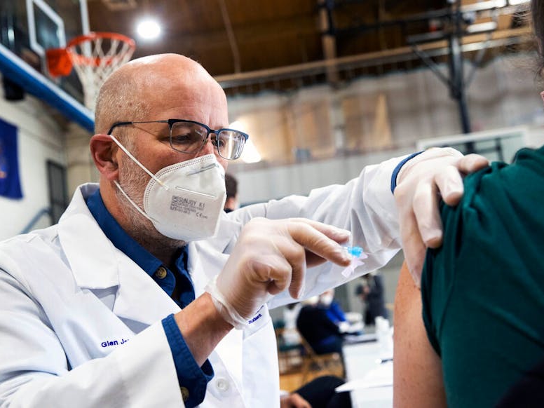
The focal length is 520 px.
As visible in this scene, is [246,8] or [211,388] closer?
[211,388]

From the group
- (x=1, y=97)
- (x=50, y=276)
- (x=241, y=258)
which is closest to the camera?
(x=241, y=258)

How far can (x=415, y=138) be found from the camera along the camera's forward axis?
8.57 metres

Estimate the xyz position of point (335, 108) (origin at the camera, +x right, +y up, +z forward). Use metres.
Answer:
(1.08, 1.63, 8.79)

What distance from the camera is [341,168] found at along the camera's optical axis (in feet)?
27.6

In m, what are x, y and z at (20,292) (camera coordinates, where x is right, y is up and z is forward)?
(-0.55, -0.20, 1.15)

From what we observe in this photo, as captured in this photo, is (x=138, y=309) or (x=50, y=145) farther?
(x=50, y=145)

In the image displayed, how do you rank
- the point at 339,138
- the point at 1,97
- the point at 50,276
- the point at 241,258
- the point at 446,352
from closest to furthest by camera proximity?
the point at 446,352 → the point at 241,258 → the point at 50,276 → the point at 1,97 → the point at 339,138

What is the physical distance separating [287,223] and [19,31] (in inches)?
156

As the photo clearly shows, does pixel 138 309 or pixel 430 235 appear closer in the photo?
pixel 430 235

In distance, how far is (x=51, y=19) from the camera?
460cm

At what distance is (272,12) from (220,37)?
0.96 metres

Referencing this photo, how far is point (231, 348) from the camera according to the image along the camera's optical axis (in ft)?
4.46

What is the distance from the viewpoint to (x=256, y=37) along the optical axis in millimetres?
8733

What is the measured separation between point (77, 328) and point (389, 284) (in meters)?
7.75

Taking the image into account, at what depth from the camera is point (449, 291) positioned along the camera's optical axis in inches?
24.0

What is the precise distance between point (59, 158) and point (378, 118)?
553 cm

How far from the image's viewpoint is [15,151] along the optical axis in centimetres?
715

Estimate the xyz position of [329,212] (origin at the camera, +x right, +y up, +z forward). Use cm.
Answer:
(18, -3, 164)

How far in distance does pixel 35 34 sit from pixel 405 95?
615cm

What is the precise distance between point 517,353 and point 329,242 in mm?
363

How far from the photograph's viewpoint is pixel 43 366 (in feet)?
3.41

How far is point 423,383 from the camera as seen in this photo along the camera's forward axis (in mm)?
741
